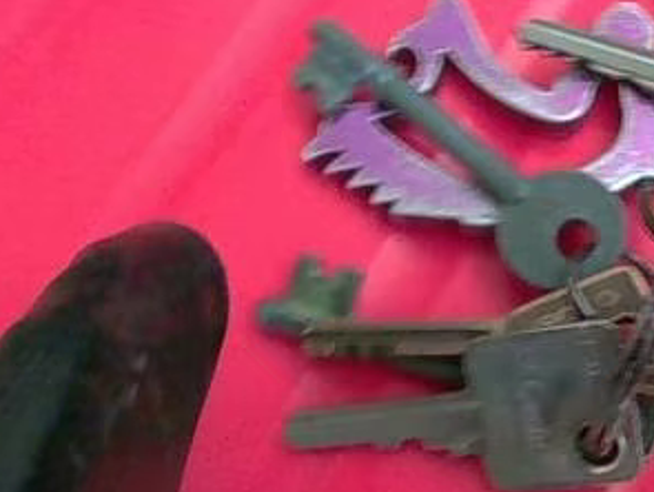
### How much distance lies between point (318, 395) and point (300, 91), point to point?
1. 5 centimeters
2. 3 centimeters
1

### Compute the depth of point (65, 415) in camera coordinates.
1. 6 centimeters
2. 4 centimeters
1

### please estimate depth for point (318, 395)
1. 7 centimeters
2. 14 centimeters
2

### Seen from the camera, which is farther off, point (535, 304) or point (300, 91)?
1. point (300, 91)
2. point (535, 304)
1

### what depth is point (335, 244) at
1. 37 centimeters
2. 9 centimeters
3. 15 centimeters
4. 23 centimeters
3

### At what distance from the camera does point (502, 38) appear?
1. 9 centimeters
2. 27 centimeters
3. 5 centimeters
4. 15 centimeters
4

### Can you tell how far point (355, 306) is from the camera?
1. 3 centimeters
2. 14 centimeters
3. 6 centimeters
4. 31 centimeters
2

